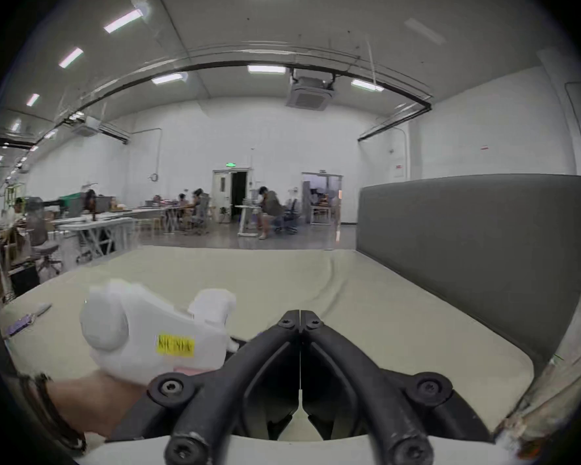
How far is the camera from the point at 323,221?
7.505 m

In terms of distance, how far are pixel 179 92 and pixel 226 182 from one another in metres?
4.329

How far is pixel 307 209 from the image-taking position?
7241 mm

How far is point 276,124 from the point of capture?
6.518 meters

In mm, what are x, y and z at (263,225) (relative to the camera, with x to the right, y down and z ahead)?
(-607, -155, 4177)

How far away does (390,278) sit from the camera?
831 millimetres

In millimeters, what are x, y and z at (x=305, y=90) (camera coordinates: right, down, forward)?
(284, -2976, 3178)

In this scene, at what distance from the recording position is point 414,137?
5.911 metres

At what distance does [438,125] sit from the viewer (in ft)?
15.779

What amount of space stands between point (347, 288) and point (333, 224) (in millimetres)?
6967

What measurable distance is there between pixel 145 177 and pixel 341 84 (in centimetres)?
847.7

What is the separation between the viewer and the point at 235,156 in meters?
6.553

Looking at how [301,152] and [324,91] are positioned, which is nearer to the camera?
[324,91]

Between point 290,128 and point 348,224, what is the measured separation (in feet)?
15.170

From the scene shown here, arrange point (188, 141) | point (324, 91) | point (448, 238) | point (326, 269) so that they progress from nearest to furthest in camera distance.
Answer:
point (448, 238)
point (326, 269)
point (324, 91)
point (188, 141)

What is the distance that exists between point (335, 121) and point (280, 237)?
5607 millimetres

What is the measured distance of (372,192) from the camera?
3.858ft

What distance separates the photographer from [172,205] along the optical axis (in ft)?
14.848

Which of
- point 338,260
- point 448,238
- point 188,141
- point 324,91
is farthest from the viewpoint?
point 188,141

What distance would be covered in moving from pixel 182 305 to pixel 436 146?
329.08 inches

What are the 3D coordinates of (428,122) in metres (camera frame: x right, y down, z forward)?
(5.588, -4.520, 5.293)

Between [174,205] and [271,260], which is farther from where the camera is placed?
[174,205]
